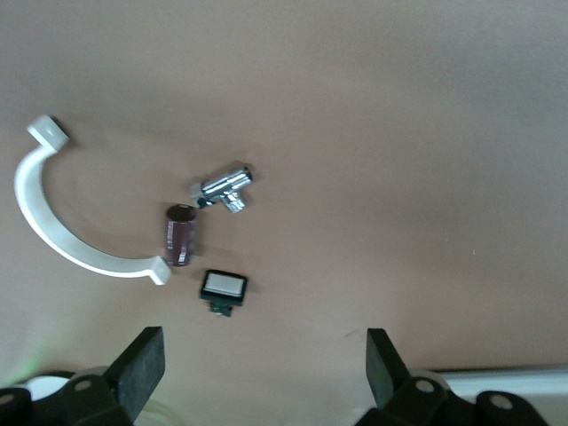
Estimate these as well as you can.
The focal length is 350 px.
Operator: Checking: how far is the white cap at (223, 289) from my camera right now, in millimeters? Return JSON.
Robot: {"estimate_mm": 383}
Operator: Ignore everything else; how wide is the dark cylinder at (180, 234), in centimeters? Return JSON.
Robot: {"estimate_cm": 2.7}
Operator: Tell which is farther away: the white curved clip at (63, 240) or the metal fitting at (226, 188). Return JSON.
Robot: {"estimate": "white curved clip"}
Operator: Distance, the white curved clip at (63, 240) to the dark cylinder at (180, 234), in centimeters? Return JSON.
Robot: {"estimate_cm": 14.3}
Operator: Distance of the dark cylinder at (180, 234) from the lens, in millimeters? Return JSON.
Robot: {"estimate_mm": 342}
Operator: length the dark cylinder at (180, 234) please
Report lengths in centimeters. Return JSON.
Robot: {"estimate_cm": 6.7}
